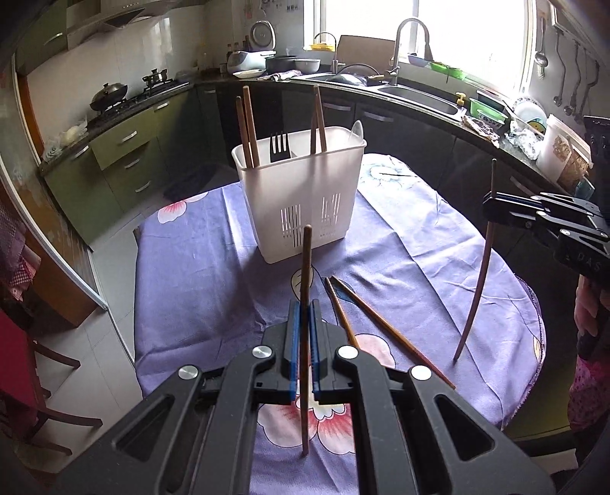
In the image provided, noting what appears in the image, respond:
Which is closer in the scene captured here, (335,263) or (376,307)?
(376,307)

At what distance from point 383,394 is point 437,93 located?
1.40 m

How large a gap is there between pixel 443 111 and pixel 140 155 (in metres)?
1.86

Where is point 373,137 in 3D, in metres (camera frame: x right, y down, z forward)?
(0.282, -0.447, 0.828)

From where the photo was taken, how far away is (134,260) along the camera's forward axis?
1.23 metres

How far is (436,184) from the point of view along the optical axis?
2.530ft

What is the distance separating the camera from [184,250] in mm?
349

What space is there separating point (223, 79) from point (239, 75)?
0.542ft

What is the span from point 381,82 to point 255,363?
135.1cm

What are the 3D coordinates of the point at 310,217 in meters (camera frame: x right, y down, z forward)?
(0.009, -0.039, 0.290)

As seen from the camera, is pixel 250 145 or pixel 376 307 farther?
pixel 376 307

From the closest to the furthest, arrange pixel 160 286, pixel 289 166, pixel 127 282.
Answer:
1. pixel 289 166
2. pixel 160 286
3. pixel 127 282

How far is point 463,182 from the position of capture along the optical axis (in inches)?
26.95

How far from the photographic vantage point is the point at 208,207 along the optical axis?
1.355ft

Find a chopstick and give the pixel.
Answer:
(305,305)

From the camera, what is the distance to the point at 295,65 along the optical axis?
105.2cm

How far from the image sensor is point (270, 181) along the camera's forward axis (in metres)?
0.22

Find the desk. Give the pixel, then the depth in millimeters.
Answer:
(419, 244), 348 millimeters

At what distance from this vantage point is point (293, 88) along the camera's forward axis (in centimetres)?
88.8

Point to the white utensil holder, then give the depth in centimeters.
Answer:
(301, 198), 25.9 centimeters
